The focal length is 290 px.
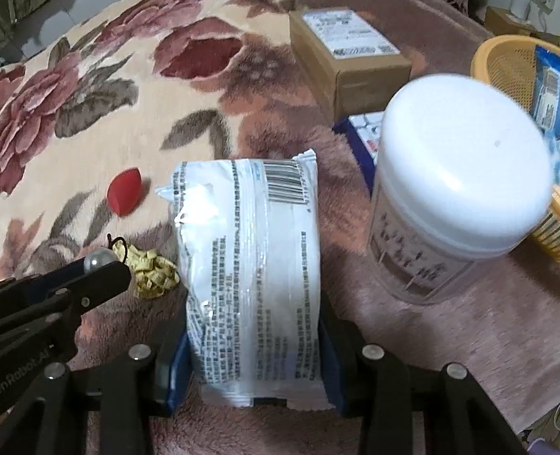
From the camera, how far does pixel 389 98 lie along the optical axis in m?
0.271

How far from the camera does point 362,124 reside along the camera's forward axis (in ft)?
0.894

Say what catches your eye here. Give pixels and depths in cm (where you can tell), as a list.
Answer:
- yellow mesh basket (513,52)
- white-lidded clear jar (455,167)
- cardboard box (346,49): 25.3 cm
- white plastic snack packet (251,267): 8.8 cm

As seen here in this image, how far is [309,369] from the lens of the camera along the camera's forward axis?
88 mm

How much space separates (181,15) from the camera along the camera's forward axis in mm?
515

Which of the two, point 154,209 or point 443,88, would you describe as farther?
point 154,209

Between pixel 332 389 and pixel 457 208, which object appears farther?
pixel 457 208

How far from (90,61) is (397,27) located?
2.223 feet

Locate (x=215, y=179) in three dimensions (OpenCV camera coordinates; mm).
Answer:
(-21, -16, 95)

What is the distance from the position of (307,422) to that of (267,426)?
0.028 metres

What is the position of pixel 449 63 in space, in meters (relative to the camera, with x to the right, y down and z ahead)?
(0.239, -0.222, 0.304)

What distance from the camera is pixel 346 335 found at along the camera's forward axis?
86 millimetres

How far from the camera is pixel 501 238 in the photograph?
9.9 cm

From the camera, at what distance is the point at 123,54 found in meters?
0.496

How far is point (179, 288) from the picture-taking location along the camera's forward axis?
10.09 inches

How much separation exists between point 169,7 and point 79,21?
3.601 feet

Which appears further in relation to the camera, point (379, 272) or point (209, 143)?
point (209, 143)
